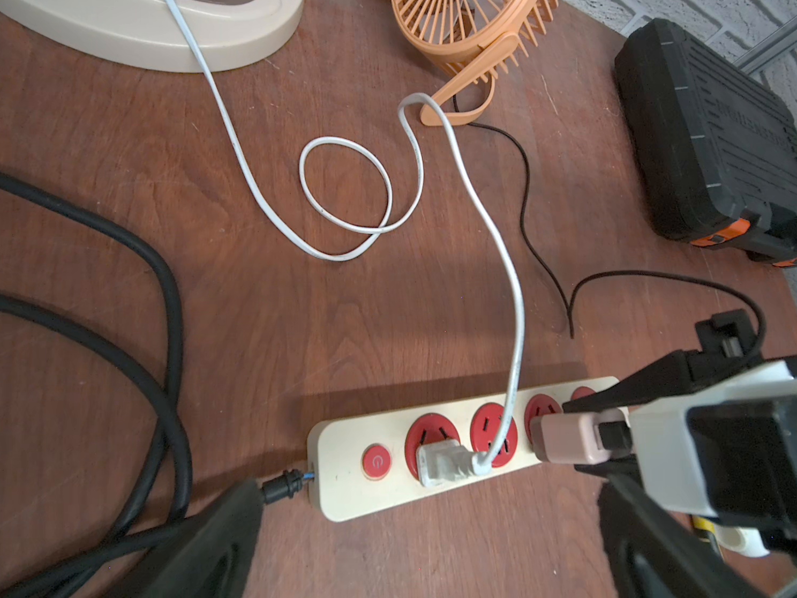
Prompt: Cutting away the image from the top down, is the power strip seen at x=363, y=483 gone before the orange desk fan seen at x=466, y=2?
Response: No

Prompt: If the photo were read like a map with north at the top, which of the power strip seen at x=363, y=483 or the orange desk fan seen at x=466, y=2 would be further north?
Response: The orange desk fan

